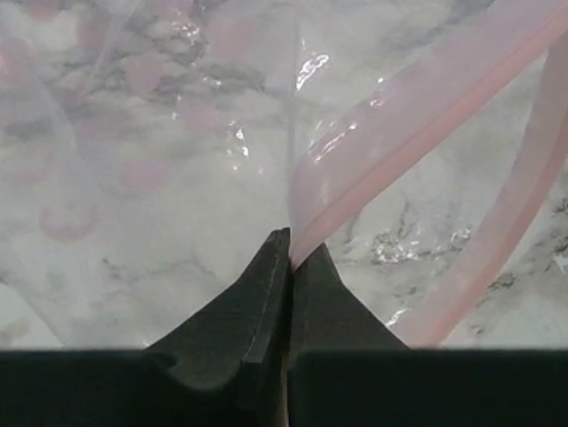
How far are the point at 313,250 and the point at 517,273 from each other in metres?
0.20

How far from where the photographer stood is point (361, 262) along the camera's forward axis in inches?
12.26

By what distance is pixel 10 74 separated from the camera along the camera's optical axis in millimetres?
354

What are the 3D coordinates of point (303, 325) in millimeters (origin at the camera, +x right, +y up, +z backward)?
(3, -16, -89)

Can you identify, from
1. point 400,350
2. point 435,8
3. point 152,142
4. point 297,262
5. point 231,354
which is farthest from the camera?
point 152,142

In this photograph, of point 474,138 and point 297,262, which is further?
point 474,138

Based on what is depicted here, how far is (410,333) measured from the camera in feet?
1.00

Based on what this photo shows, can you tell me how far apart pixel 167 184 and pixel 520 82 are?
188mm

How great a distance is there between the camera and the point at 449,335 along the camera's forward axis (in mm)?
301

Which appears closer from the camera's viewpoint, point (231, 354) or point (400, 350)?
point (400, 350)

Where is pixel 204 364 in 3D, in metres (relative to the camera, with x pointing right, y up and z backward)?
(-0.009, -0.018, -0.075)

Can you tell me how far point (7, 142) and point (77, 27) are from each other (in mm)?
79

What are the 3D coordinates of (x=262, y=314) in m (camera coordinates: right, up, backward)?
(-0.003, -0.015, -0.094)

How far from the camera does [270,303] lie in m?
0.10

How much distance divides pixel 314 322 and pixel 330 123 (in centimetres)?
22.9

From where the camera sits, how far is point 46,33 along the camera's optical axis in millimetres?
345

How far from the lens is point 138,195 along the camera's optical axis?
341 millimetres

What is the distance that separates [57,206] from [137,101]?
0.08 meters

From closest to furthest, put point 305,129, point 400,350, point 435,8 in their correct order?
point 400,350 < point 435,8 < point 305,129

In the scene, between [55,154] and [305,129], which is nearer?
[305,129]

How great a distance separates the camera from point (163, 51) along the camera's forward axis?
1.074 feet

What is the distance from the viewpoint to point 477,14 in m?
0.28

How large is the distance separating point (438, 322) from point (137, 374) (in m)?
0.28
